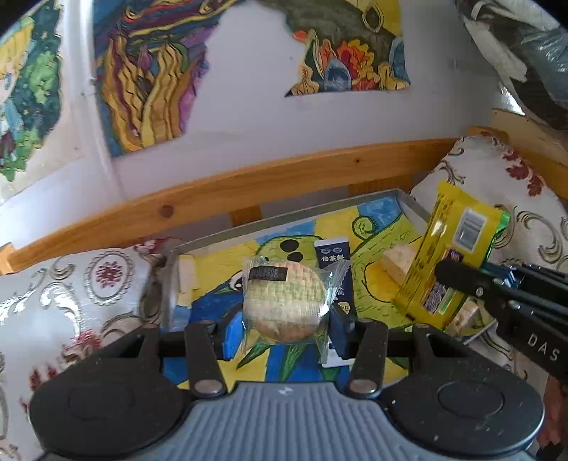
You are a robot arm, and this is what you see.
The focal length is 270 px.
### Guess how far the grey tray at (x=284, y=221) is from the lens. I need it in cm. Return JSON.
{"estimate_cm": 36.8}

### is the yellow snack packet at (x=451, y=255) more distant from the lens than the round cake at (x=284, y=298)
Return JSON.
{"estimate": true}

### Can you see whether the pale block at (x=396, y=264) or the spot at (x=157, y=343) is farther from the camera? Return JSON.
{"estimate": "pale block at (x=396, y=264)"}

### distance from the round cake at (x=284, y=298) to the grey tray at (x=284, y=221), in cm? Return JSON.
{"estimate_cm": 23.7}

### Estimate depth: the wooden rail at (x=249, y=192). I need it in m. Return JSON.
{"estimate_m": 0.355}

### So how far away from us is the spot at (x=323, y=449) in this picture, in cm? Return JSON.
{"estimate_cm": 4.0}

